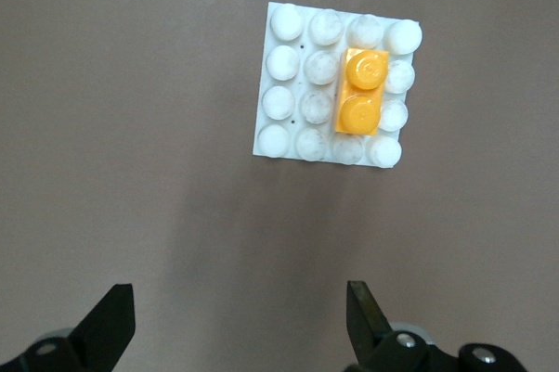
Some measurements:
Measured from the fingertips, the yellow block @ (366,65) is 17.1 cm away.
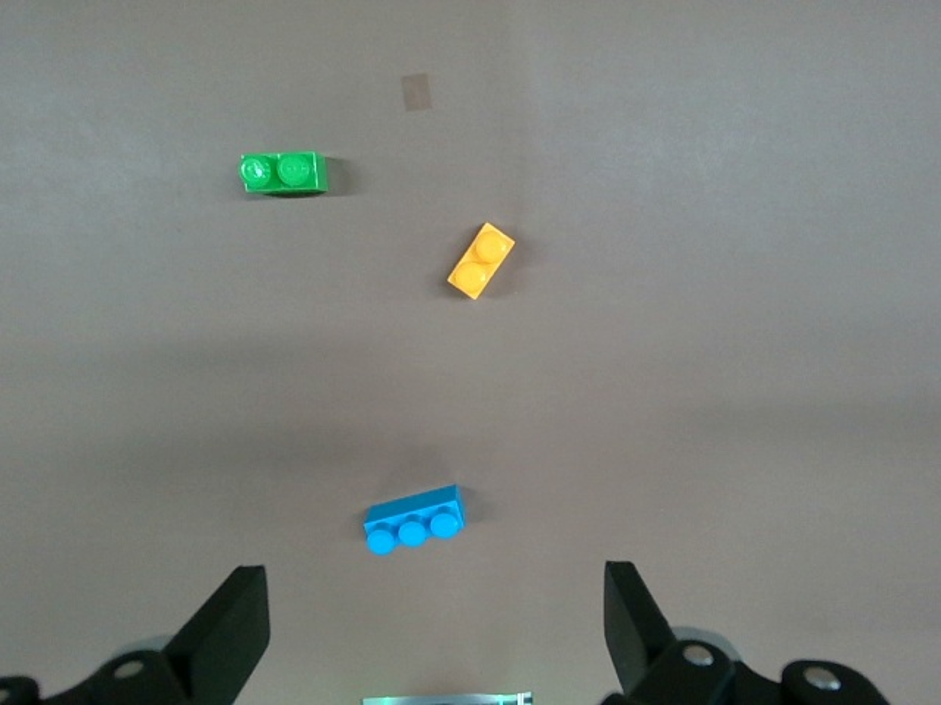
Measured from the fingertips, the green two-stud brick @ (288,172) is 40.3 cm away.
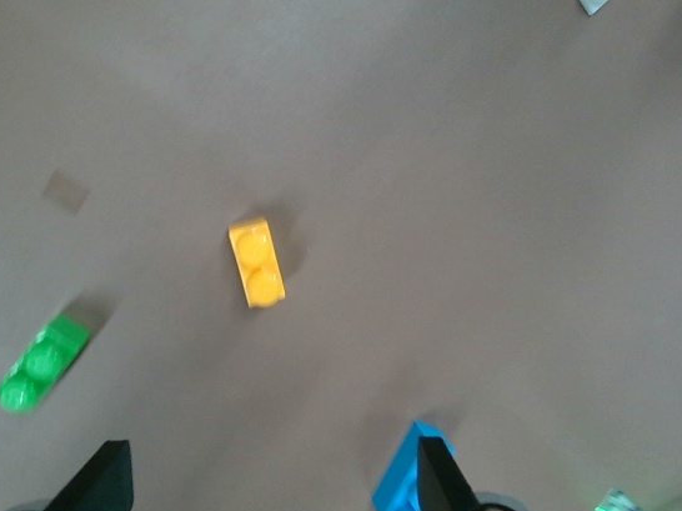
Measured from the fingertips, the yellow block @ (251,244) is 22.0 cm away.
